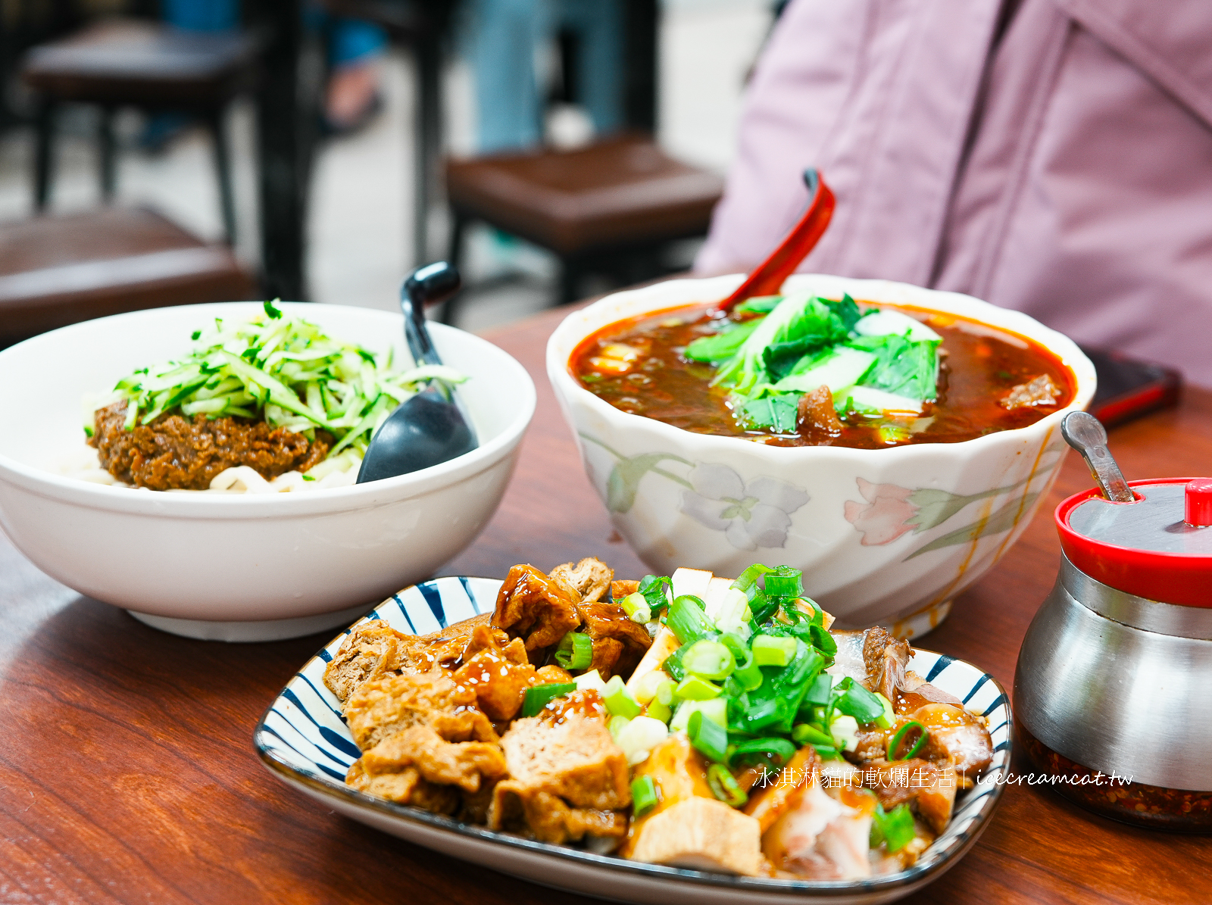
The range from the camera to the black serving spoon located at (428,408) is 68.4 centimetres.
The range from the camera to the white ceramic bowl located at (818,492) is 60.1 centimetres.
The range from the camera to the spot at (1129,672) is 54.0 centimetres.
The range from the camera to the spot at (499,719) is 55.6 centimetres.
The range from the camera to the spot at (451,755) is 52.6 centimetres.
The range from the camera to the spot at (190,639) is 66.3 centimetres.
